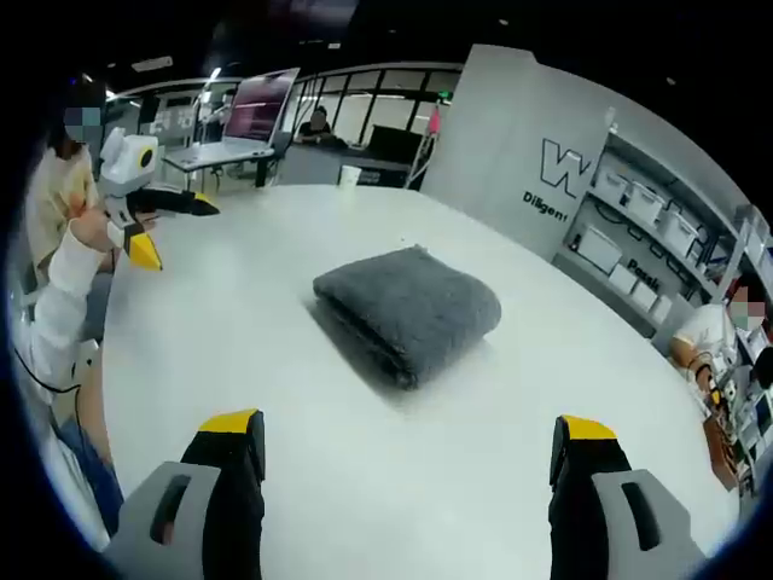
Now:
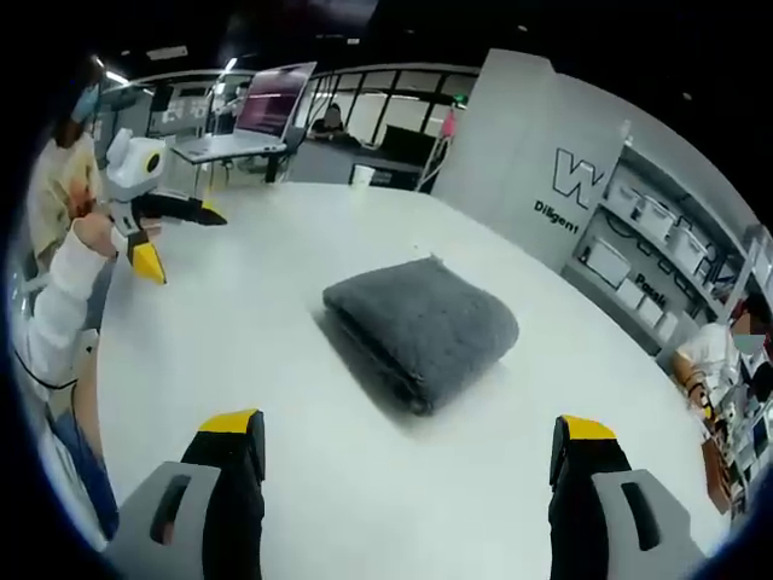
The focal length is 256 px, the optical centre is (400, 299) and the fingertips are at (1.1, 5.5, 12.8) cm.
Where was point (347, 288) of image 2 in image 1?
[336, 278]
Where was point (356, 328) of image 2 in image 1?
[345, 312]
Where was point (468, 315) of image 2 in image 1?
[450, 297]
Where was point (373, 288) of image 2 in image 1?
[360, 275]
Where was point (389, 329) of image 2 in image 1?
[372, 309]
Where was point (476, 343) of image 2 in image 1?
[456, 319]
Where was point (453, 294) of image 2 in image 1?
[436, 278]
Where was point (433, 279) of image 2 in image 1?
[416, 266]
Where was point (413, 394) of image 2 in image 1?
[398, 368]
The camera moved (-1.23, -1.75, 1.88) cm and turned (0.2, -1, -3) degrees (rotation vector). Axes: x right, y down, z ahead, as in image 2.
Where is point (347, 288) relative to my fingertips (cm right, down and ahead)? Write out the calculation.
Same point in image 1: (336, 278)
Lens distortion: too large to triangulate
Depth ≈ 27.9 cm
Right of the camera = (x − centre x) × depth / focal length = (347 − 400) × 27.9 / 256 = -5.8 cm
Down from the camera = (y − centre y) × depth / focal length = (288 − 299) × 27.9 / 256 = -1.2 cm
Offset = (right, down, depth) − fingertips = (-5.8, -1.2, 27.9) − (1.1, 5.5, 12.8) = (-6.9, -6.7, 15.1) cm
Between the fingers? no
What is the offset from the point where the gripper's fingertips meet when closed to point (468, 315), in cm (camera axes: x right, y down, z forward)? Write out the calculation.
Same point in image 1: (450, 297)
Lens distortion: too large to triangulate
Depth ≈ 27.5 cm
Right of the camera ≈ 7.5 cm
Down from the camera ≈ 1.8 cm
Offset = (right, down, depth) − fingertips = (7.5, 1.8, 27.5) − (1.1, 5.5, 12.8) = (6.4, -3.7, 14.7) cm
Between the fingers? no
